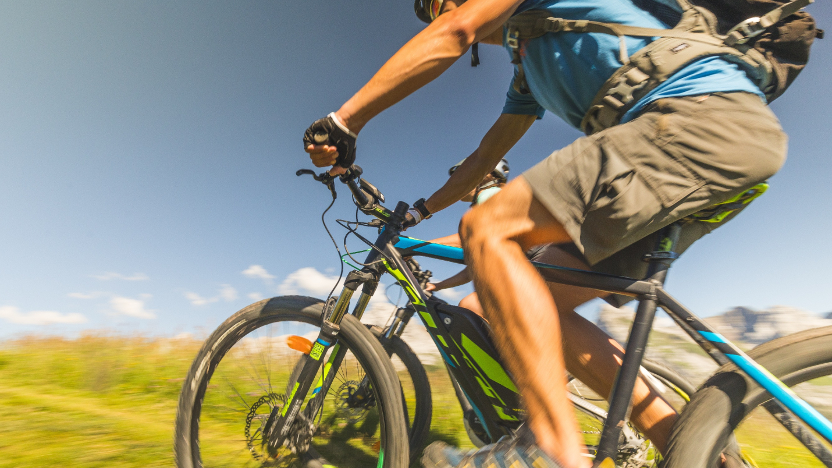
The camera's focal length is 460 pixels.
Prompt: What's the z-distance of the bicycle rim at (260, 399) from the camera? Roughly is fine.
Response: 127 centimeters

